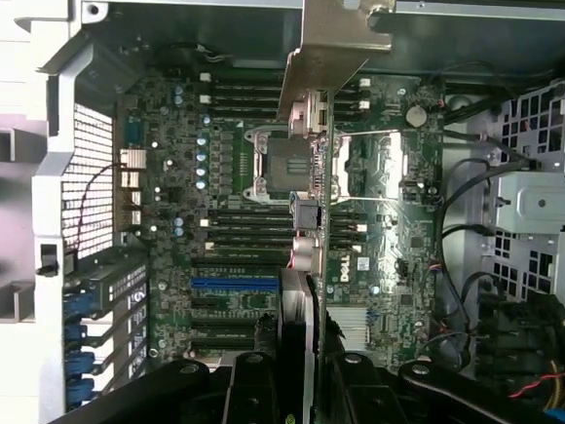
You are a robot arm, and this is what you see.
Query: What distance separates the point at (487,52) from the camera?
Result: 0.298 metres.
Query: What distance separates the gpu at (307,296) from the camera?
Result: 0.128 metres.
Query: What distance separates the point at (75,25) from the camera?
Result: 0.217 metres.
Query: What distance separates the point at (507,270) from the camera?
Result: 0.370 metres.
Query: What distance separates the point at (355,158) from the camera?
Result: 0.369 metres.
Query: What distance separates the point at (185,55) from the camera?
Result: 0.331 metres.
